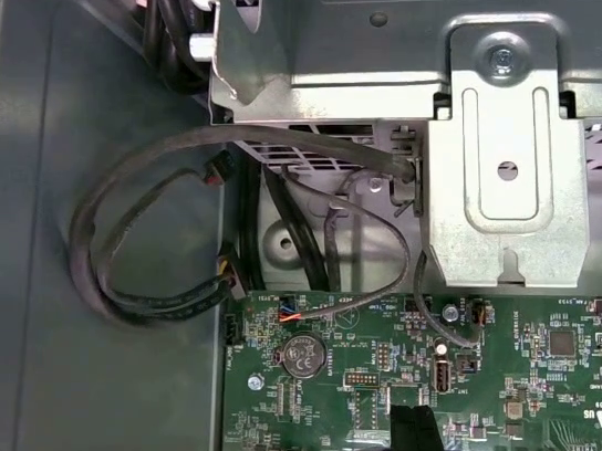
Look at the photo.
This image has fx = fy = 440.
Operator: Hey, which is nearer the camera, the silver bracket at pixel (505, 161) or the green board?
Robot: The silver bracket
Operator: Would the silver bracket at pixel (505, 161) make it through a 7 centimetres-wide passage? True or false?
Robot: True
Operator: I need the length of the silver bracket at pixel (505, 161). Round it. Write numbers in words.
Robot: Eight centimetres
